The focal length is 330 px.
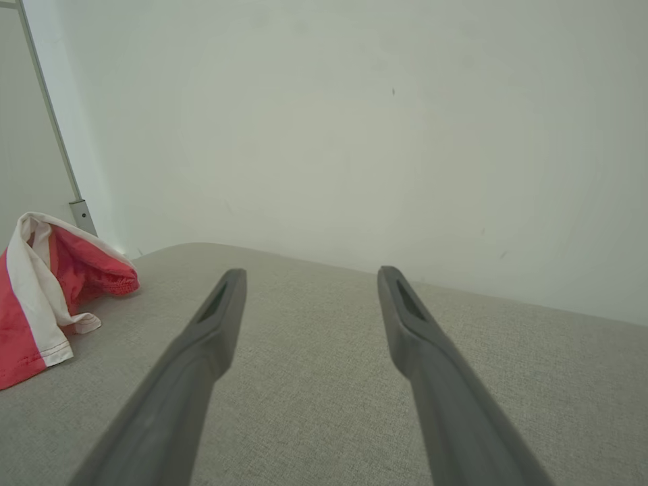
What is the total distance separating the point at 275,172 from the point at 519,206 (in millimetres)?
448

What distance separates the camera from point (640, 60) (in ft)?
1.219

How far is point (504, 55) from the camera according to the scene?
0.441 meters

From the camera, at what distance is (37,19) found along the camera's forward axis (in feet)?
3.247

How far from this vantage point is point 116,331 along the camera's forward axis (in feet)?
1.169

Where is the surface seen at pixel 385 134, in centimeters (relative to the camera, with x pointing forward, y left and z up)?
(55.3, -10.0, 17.6)

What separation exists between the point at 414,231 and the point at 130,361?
45.4 centimetres

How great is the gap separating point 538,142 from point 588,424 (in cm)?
36.7

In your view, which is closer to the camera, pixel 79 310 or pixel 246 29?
pixel 79 310

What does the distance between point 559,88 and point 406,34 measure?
22.1 cm

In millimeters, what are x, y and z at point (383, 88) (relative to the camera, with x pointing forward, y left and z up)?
(534, -94, 241)

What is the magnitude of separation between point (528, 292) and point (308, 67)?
1.700ft

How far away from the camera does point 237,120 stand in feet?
2.326

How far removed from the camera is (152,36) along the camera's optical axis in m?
0.767

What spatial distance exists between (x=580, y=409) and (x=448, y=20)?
48.5 cm

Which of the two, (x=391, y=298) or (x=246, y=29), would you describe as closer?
(x=391, y=298)

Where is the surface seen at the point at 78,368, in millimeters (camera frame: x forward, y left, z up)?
(305, 238, -121)

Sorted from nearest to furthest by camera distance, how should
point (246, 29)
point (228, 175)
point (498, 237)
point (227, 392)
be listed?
point (227, 392) → point (498, 237) → point (246, 29) → point (228, 175)

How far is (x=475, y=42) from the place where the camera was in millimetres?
454

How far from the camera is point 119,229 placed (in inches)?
43.71

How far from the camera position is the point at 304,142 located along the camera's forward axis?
0.638 metres

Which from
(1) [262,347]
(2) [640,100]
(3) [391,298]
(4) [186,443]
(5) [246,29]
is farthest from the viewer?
(5) [246,29]
